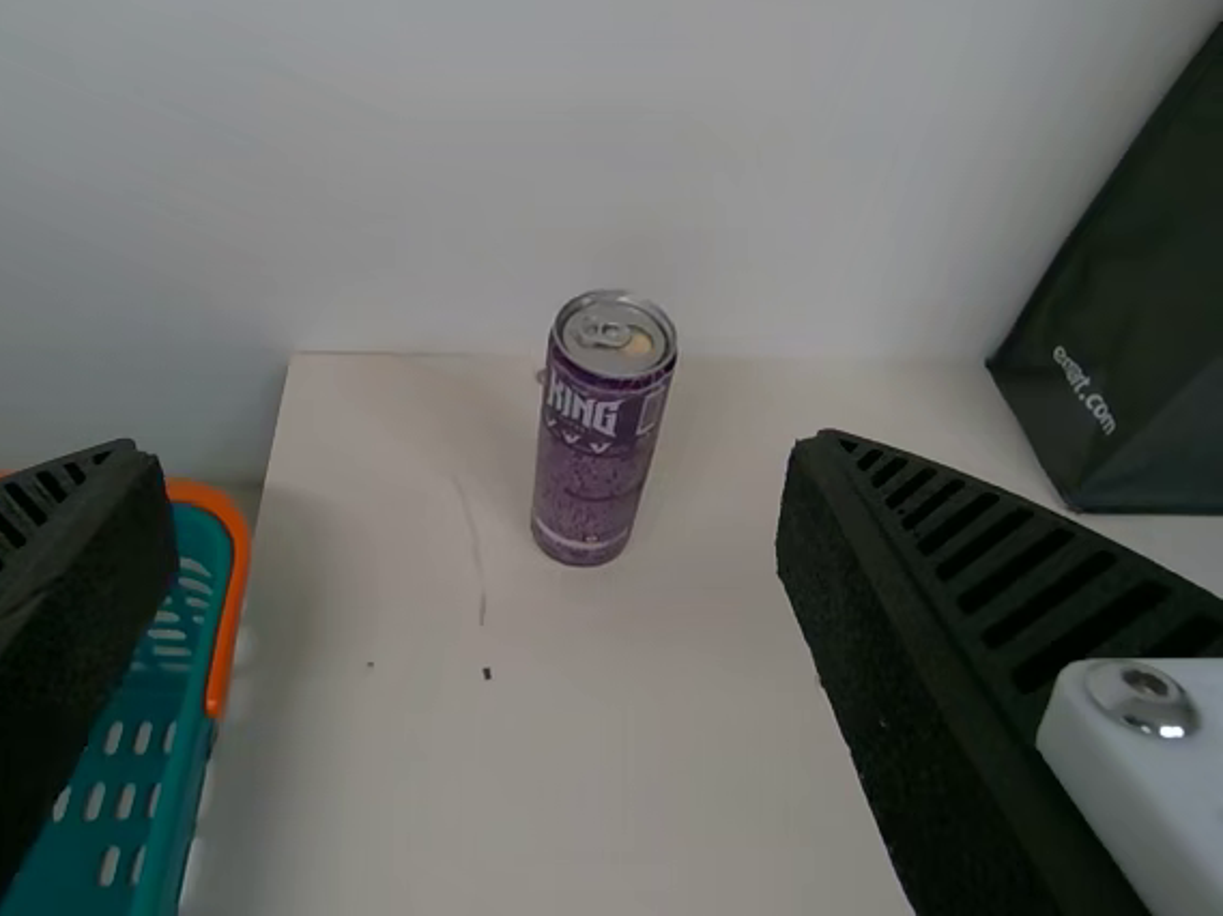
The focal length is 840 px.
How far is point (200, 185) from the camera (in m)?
0.46
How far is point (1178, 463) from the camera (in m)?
0.48
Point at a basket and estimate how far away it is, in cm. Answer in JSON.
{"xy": [108, 856], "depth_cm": 47.4}
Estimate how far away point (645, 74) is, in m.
0.43
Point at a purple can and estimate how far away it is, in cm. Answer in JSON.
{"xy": [613, 345], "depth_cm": 36.4}
